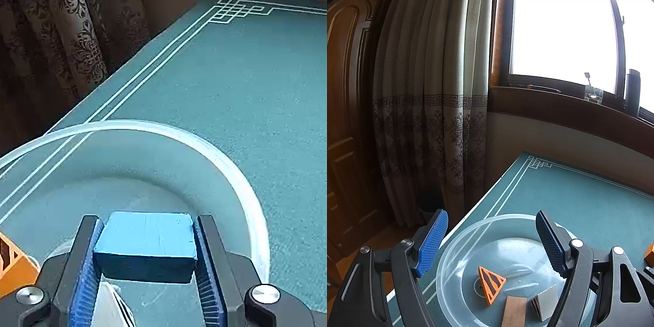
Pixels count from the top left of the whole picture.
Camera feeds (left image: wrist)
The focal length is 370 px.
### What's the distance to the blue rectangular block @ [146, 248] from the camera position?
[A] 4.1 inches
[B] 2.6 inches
[A] 4.1 inches

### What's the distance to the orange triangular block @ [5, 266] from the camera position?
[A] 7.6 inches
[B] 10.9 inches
[A] 7.6 inches

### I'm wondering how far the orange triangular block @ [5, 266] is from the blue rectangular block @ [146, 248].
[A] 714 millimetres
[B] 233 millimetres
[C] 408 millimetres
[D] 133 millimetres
[D] 133 millimetres

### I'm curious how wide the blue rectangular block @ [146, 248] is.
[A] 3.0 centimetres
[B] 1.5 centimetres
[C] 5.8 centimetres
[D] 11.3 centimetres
[A] 3.0 centimetres

